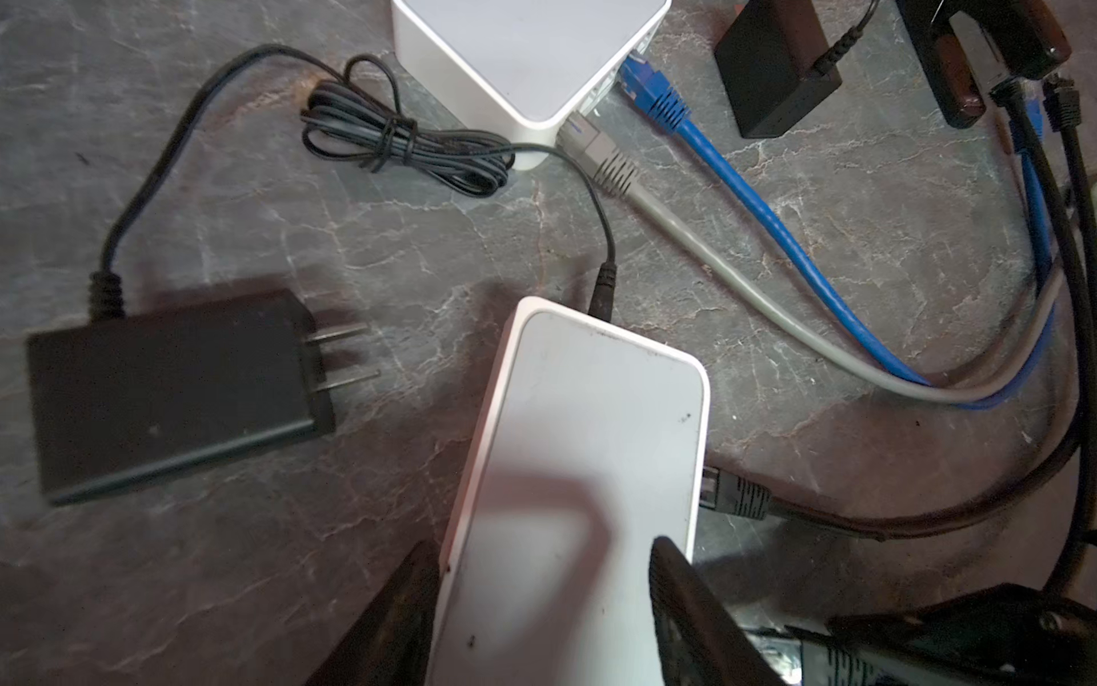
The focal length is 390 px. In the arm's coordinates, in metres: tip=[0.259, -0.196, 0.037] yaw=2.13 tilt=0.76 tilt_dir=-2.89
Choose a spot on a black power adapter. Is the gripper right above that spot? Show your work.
Black power adapter: at (172, 392)
Where the gripper would land: (533, 556)
Offset right in the image: about -0.083 m
Offset up in the image: about 0.037 m
Image right, in the arm's axes = (cos(yaw), sin(yaw)) = (cos(2.13), sin(2.13)) = (-0.531, 0.848)
Image up, in the arm's axes = (-sin(yaw), cos(yaw)) = (-0.848, -0.531)
Move = offset right * image right + offset up * image up = -0.083 * (-0.531, 0.848) + 0.037 * (-0.848, -0.531) = (0.013, -0.090) m
New position = tip + move = (0.259, -0.196) + (0.013, -0.090) = (0.272, -0.286) m
Length of the move = sqrt(0.013^2 + (-0.090)^2) = 0.091 m
Lined up (within 0.02 m)? 0.091 >= 0.02, so no
